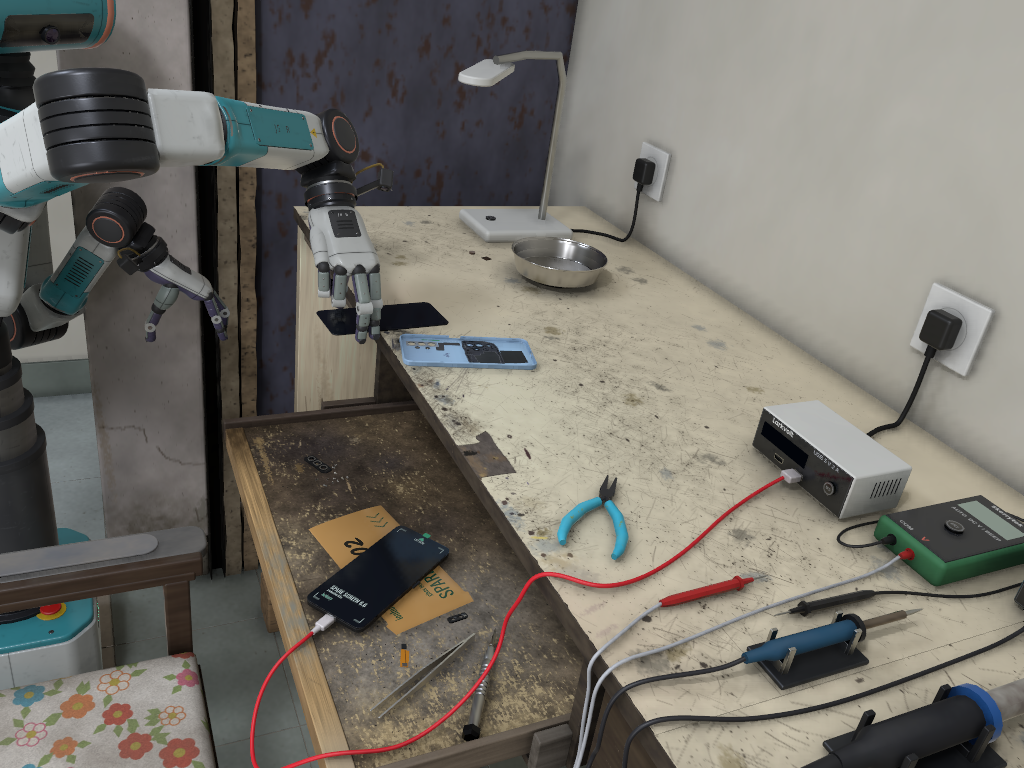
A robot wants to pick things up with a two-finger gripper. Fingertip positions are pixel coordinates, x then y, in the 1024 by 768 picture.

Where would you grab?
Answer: [[564, 505], [634, 524]]

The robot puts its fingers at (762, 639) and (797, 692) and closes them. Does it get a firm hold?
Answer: Yes

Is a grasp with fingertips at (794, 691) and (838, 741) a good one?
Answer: No

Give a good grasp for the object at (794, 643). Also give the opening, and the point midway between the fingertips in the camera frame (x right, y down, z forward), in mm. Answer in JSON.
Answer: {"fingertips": [[748, 638], [826, 685]], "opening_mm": 65, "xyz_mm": [211, 213, 668]}

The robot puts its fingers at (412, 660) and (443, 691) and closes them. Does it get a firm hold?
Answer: Yes

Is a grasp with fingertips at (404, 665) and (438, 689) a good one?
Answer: Yes

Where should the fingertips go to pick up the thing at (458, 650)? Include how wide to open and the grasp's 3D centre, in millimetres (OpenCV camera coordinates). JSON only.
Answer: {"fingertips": [[414, 665], [440, 684]], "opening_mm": 34, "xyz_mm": [-81, 278, 830]}

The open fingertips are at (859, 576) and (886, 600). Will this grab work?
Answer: No

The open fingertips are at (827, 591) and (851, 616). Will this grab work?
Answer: Yes

